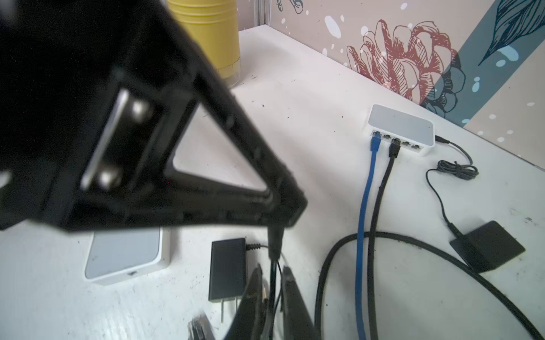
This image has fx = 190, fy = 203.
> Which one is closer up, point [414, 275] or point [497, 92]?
point [414, 275]
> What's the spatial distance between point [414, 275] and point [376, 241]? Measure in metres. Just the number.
0.046
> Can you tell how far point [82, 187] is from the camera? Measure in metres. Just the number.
0.051
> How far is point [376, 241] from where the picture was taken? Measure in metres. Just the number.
0.226
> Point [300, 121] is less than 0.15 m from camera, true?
no
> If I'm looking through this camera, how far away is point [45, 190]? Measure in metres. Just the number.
0.048
